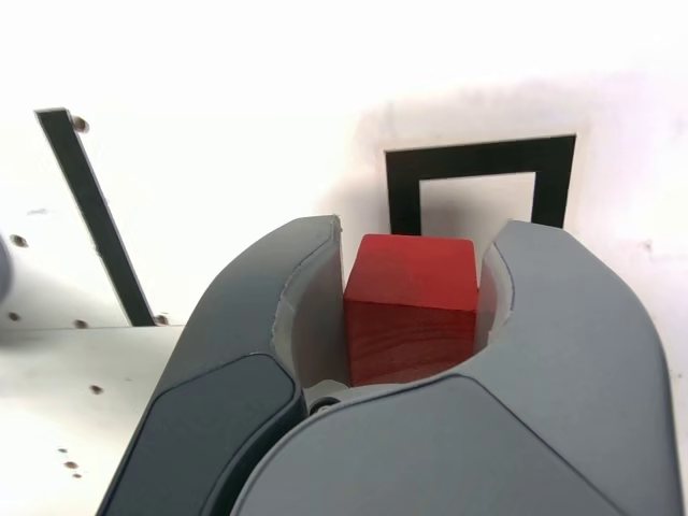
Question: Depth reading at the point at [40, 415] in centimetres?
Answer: I'd say 35.9 cm.

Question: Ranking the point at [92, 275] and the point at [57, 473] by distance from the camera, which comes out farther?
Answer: That would be the point at [57, 473].

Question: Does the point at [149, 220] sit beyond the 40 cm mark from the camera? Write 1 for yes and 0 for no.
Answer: 0

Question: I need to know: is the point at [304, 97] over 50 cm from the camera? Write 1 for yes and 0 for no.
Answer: 0

